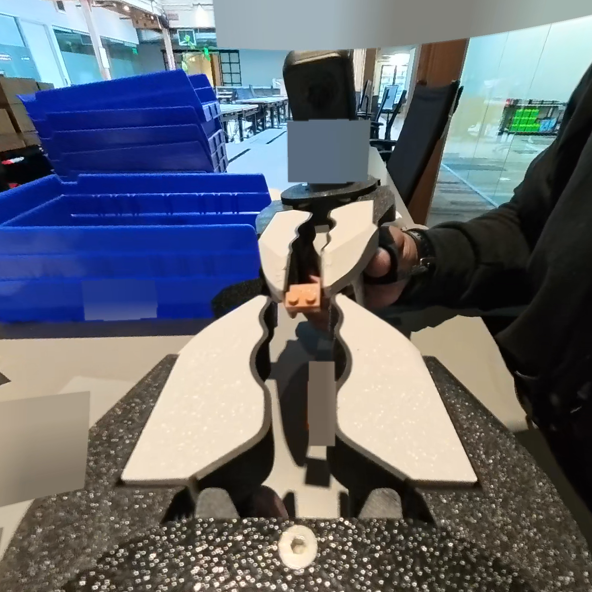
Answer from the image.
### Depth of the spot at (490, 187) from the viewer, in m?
About 3.691m.

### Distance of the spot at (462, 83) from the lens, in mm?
Close to 4575mm.

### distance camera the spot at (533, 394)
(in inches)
The depth is 9.4in.

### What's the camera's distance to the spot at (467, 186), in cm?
Estimated at 407.5cm.

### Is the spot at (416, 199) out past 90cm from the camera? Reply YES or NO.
YES.

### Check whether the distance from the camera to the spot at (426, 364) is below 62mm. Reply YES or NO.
NO.

